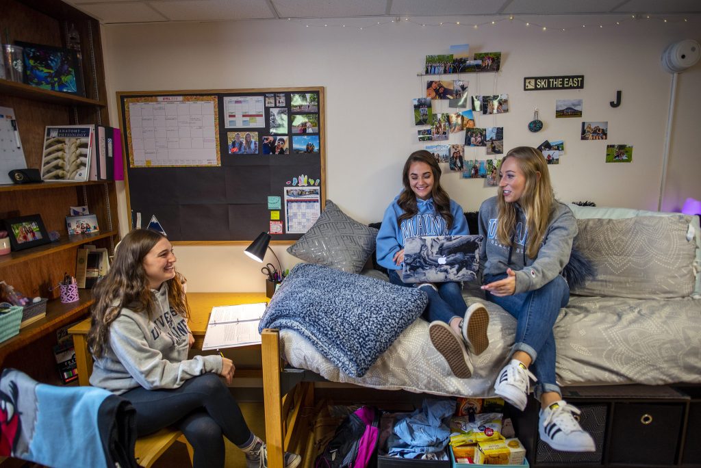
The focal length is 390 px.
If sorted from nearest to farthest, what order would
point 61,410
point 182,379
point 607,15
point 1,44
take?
point 61,410, point 182,379, point 1,44, point 607,15

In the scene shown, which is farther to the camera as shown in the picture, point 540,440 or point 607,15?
point 607,15

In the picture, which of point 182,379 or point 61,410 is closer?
point 61,410

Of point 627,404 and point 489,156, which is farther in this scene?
point 489,156

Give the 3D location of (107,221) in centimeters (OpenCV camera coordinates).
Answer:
(-147, -8, 237)

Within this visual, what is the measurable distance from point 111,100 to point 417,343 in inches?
88.3

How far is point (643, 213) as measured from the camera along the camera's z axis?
1.99m

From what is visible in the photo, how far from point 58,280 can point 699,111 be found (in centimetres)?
374

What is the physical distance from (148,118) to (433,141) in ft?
5.56

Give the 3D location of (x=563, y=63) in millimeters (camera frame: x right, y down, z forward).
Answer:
(1213, -971, 2221)

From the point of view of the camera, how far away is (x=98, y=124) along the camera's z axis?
7.14ft

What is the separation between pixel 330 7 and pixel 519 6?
1004mm

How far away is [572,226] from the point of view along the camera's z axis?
1689 millimetres

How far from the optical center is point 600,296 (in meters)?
1.86

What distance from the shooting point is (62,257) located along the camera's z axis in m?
2.15

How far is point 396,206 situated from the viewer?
2100 millimetres

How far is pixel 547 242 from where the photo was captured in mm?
1667

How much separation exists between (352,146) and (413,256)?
905 mm

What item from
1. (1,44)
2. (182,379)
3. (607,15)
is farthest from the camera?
(607,15)

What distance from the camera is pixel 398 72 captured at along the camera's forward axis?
225 cm

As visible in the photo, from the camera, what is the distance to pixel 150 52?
7.50ft

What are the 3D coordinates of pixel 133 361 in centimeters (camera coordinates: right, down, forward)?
(-74, 43, 133)

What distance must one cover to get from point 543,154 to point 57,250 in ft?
8.61
